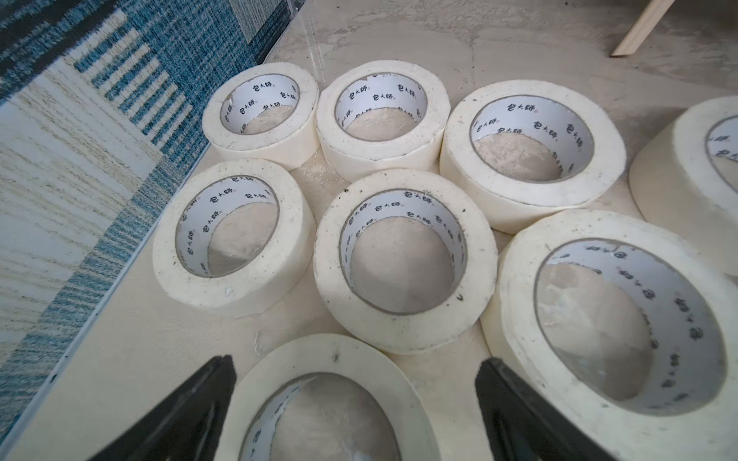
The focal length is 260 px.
how far r the fingers from the art tape roll at (536, 109) approximately 0.230 m
